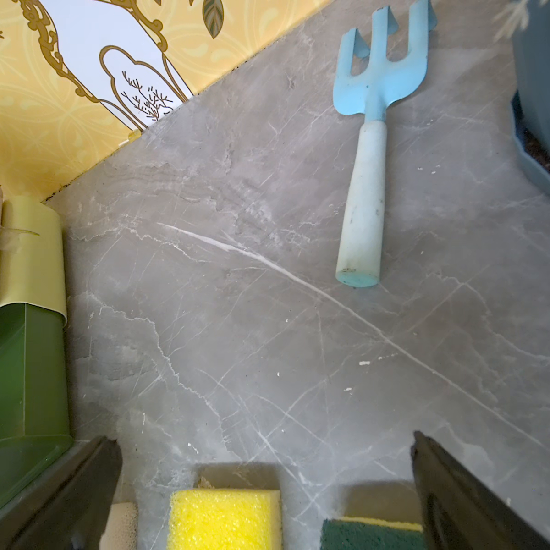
Is the yellow sponge near (217,518) leftwards compared to the claw? (Y/N)
Y

does the gripper need to shift left to line up with the blue garden fork near (366,92)
(Y/N)
N

In image space from the wrist cam, does the gripper go up or down toward the yellow sponge near (217,518)?
Down

